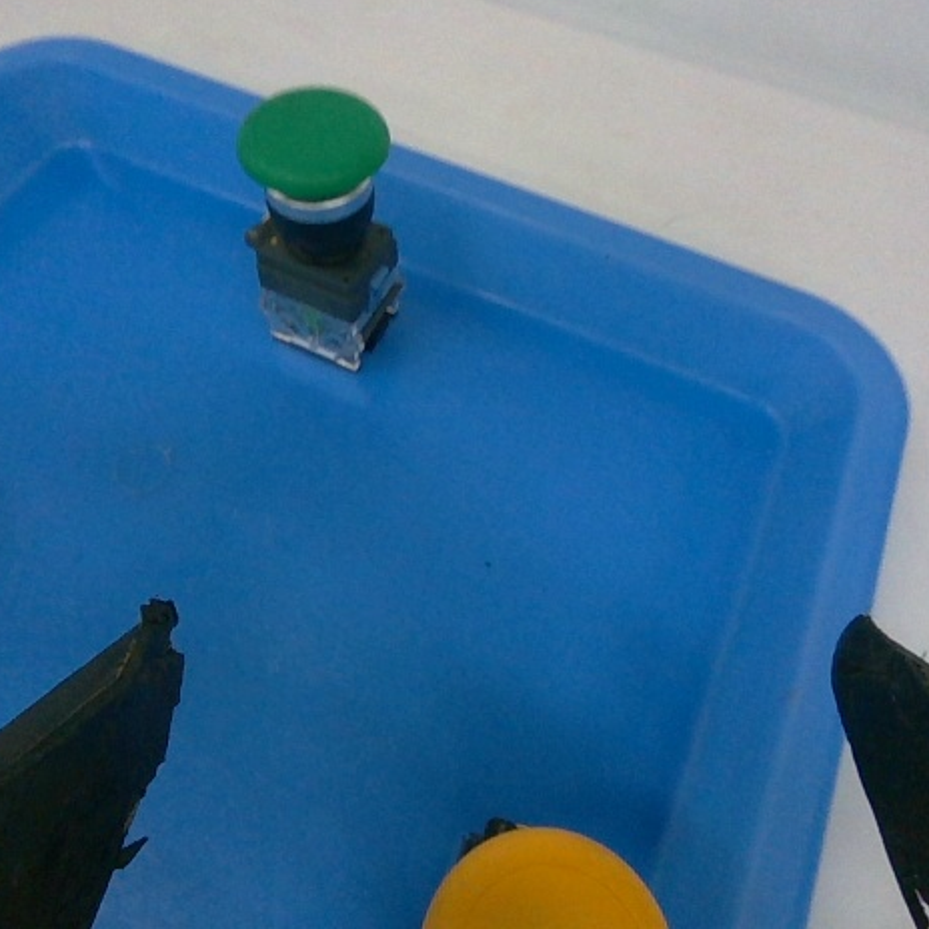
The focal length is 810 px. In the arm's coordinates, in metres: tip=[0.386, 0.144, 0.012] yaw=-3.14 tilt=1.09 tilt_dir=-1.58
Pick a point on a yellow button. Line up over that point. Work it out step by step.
Yellow button: at (545, 879)
Where the gripper would land: (462, 804)
Gap right in the picture: about 0.009 m
Gap up in the picture: about -0.023 m
Picture right, in the arm's axes = (cos(yaw), sin(yaw)) = (cos(-3.14), sin(-3.14)) = (-1.000, -0.002)
Picture up, in the arm's axes = (-sin(yaw), cos(yaw)) = (0.002, -1.000)
Move = gap right * picture right + gap up * picture up = 0.009 * (-1.000, -0.002) + (-0.023) * (0.002, -1.000) = (-0.009, 0.023) m
New position = tip + move = (0.386, 0.144) + (-0.009, 0.023) = (0.377, 0.167) m
Length of the move = sqrt((-0.009)^2 + 0.023^2) = 0.025 m
Lined up to begin with (within 0.02 m)? 0.025 >= 0.02, so no
